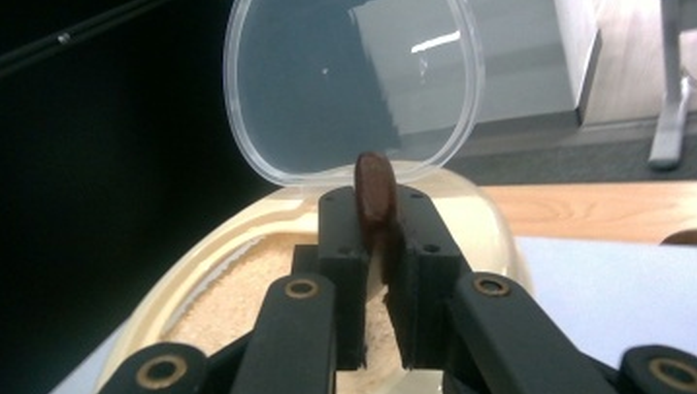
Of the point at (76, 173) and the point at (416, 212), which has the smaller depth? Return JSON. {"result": "point at (416, 212)"}
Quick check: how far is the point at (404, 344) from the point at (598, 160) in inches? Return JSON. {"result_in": 67.2}
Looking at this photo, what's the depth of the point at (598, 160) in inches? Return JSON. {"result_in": 60.4}
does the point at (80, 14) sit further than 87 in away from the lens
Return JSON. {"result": false}
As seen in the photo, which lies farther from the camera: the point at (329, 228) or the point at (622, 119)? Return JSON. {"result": "point at (622, 119)"}
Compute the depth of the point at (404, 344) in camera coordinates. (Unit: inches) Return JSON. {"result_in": 3.3}
